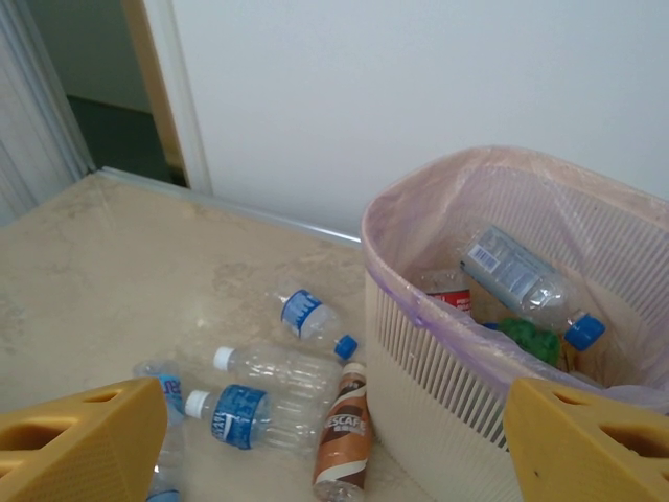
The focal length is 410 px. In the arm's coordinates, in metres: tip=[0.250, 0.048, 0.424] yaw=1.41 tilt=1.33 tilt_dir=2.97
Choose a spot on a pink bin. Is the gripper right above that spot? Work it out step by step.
Pink bin: pixel (439, 387)
Spot straight below the gripper: below the picture
Offset right in the picture ≈ 0.084 m
Offset up in the picture ≈ 0.120 m
Picture right, in the arm's axes = (cos(yaw), sin(yaw)) = (cos(1.41), sin(1.41)) = (0.160, 0.987)
Picture up, in the arm's axes = (-sin(yaw), cos(yaw)) = (-0.987, 0.160)
Move = offset right × picture right + offset up × picture up = 0.084 × (0.160, 0.987) + 0.120 × (-0.987, 0.160) = (-0.105, 0.102) m
New position = tip + move = (0.250, 0.048) + (-0.105, 0.102) = (0.145, 0.150) m
Length of the move = √((-0.105)² + 0.102²) = 0.146 m
Lined up (within 0.02 m)? 0.146 ≥ 0.02, so no
